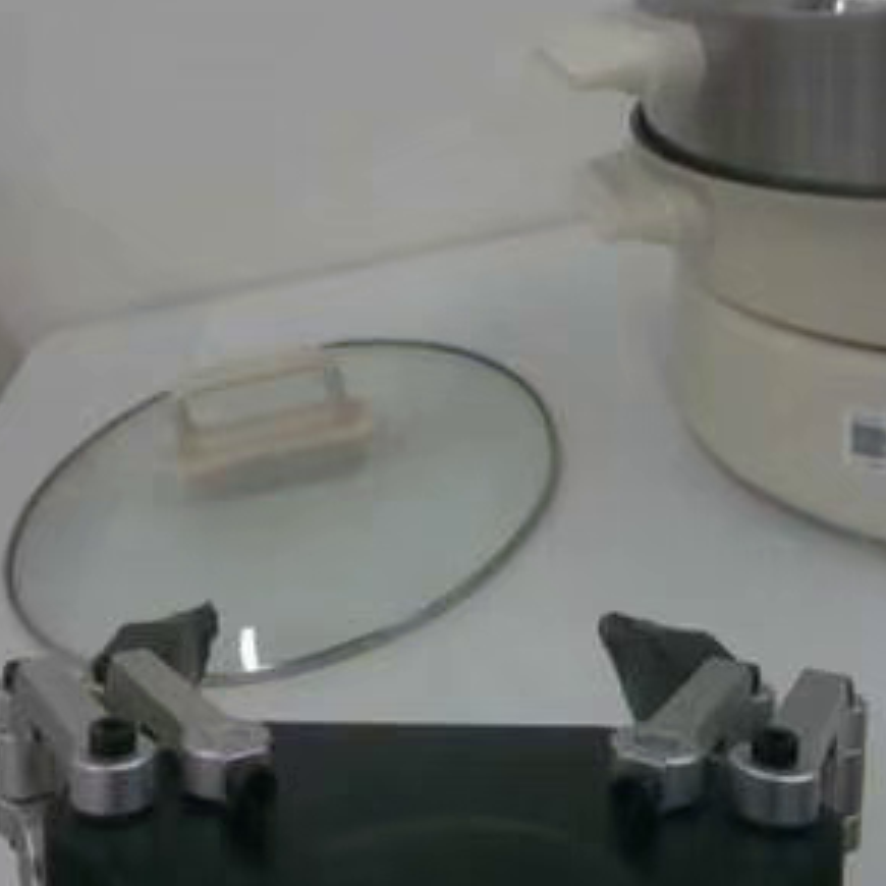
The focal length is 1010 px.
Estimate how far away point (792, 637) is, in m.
0.36
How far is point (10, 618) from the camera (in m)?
0.46
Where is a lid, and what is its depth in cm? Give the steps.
Position in the image: (316, 493)
Edge pixels: (8, 575), (557, 453)
Apparent size = sqrt((557 - 8)**2 + (575 - 453)**2) = 562 px
True size ~ 27.3 cm
Distance = focal length * true size / apparent size = 1010 * 27.3 / 562 = 49.1 cm
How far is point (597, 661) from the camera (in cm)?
36.8
